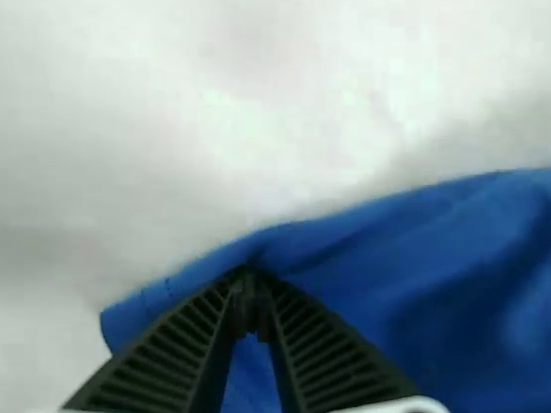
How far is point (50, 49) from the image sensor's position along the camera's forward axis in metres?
0.101

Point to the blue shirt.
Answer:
(437, 276)

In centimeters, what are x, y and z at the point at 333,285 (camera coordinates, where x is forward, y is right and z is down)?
(12.3, 1.6, 2.2)

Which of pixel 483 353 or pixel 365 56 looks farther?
pixel 483 353

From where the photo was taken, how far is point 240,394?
0.432 feet

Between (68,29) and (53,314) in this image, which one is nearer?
(68,29)

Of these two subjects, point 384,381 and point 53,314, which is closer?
point 384,381

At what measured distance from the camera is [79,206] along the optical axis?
11.5 cm

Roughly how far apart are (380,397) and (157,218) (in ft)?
0.226

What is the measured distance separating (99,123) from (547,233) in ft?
0.377

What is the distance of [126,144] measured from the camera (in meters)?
0.109

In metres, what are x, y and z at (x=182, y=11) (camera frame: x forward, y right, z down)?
(0.098, -0.020, -0.042)

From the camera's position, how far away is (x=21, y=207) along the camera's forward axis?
0.378 feet

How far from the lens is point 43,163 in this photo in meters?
0.111

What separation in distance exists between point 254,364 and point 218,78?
0.259 ft

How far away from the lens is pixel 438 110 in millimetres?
106

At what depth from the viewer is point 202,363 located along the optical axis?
9.0 centimetres
